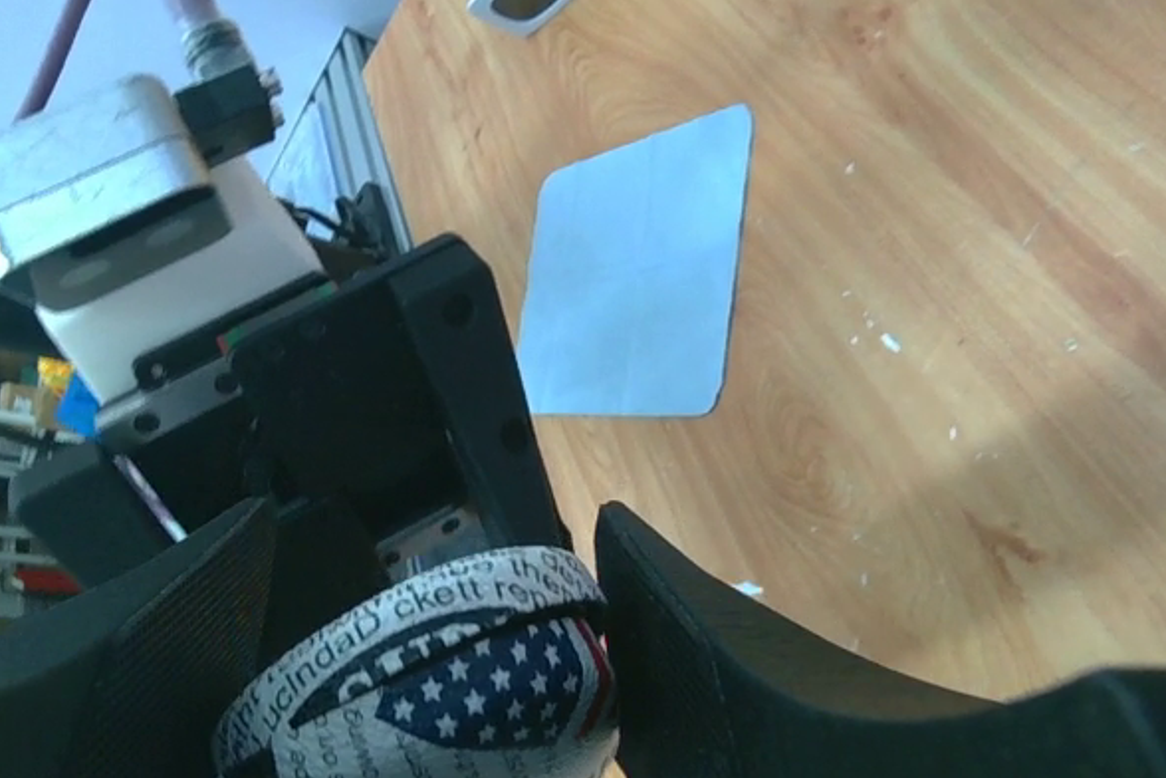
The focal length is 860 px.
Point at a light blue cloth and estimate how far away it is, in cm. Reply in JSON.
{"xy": [623, 348], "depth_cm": 39.4}
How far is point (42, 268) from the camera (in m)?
0.163
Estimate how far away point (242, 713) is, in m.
0.114
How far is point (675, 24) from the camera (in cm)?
40.6
